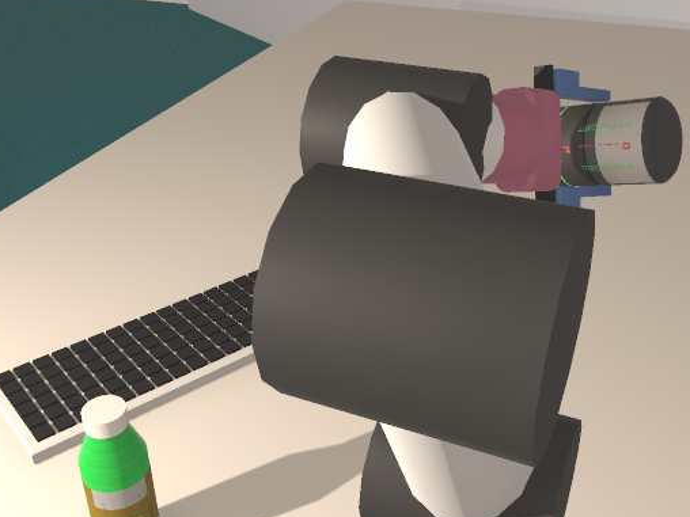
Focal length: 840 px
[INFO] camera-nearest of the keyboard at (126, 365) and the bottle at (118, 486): the bottle
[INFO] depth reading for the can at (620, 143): 70.1 cm
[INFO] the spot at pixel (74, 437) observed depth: 72.4 cm
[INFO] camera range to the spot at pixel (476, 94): 51.2 cm
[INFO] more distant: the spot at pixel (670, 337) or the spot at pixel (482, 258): the spot at pixel (670, 337)
